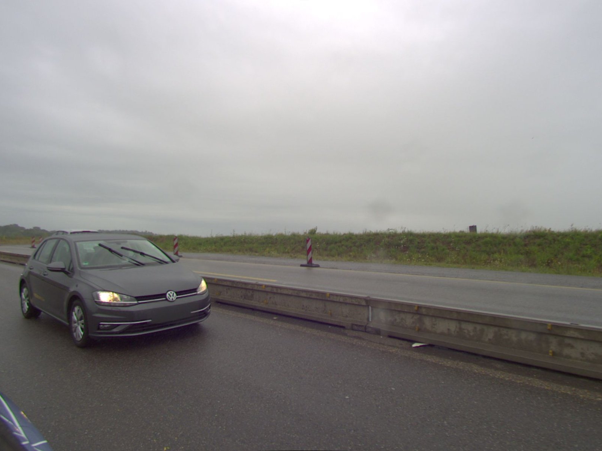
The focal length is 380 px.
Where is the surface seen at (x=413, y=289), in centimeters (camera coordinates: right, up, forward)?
(284, -157, 945)

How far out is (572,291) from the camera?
8736 millimetres

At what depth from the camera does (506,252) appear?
18456 millimetres

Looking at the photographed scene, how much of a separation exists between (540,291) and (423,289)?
2707 mm

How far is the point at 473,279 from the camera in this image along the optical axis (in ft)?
36.6

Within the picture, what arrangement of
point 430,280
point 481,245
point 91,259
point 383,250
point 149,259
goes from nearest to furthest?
point 149,259
point 91,259
point 430,280
point 481,245
point 383,250

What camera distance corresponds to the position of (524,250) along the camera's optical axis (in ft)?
58.7

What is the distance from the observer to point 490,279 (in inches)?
440

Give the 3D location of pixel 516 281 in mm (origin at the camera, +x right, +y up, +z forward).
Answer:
(6210, -1569, 10718)

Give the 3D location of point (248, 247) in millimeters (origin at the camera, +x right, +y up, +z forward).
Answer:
(-4279, -1770, 30488)

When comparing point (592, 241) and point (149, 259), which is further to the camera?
point (592, 241)

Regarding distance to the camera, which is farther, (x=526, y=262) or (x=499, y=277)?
(x=526, y=262)

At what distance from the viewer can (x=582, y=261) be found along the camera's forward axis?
15.7m

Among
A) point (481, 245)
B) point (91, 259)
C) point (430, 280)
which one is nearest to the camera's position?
point (91, 259)

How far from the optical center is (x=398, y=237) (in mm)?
23440

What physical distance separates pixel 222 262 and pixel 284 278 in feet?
25.7

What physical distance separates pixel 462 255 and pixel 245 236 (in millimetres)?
20012

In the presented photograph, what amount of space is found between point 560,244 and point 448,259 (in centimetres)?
496

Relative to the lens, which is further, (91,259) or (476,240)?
(476,240)

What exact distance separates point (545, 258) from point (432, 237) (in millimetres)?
6357

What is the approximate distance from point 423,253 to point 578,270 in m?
7.86

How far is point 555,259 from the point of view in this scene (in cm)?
1652

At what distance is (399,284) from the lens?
10.2 metres
